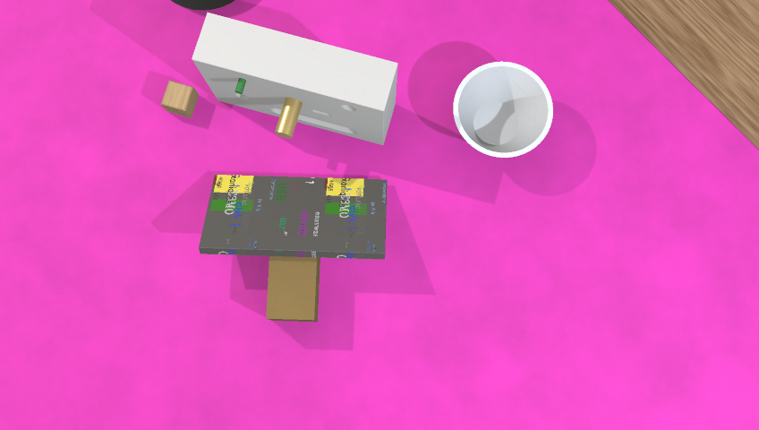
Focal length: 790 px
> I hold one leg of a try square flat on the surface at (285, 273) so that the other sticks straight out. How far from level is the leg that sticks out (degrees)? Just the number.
90
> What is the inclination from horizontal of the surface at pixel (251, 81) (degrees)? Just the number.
90
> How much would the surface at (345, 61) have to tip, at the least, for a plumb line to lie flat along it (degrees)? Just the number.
90
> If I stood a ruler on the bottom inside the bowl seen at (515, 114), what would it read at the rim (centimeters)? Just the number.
4.5
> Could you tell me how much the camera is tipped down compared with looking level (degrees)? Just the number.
80
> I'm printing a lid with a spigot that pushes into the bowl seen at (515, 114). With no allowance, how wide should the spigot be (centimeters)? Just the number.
8.3
